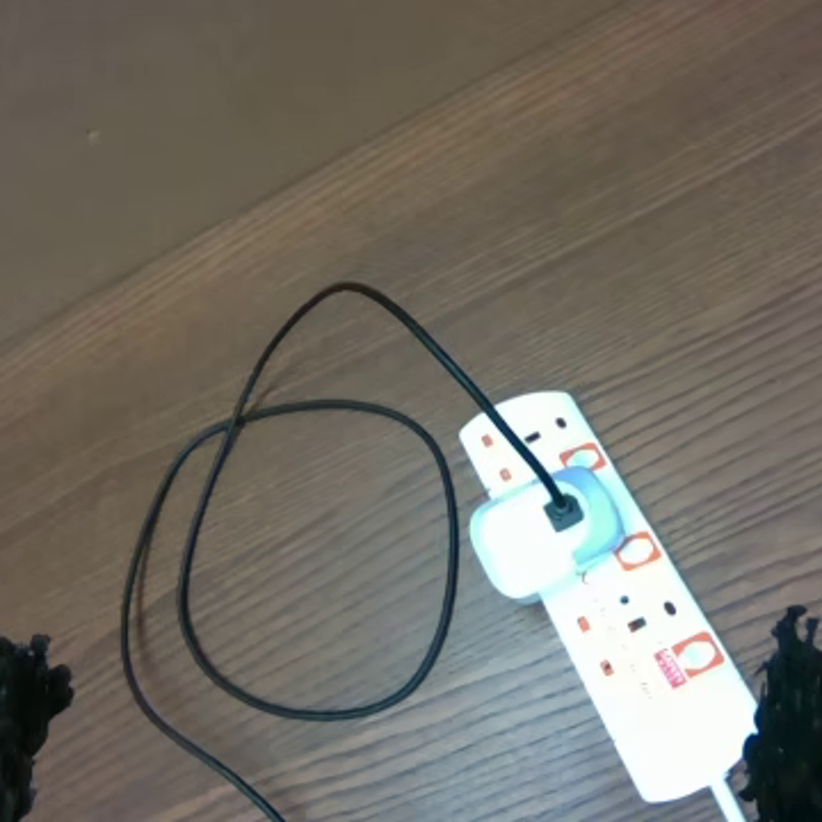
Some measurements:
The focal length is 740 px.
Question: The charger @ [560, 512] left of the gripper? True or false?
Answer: false

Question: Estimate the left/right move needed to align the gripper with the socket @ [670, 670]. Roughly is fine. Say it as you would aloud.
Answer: right by five inches

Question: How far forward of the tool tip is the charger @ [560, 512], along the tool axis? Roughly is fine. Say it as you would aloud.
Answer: nine inches

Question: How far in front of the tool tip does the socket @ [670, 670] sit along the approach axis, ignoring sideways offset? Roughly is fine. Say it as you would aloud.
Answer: seven inches

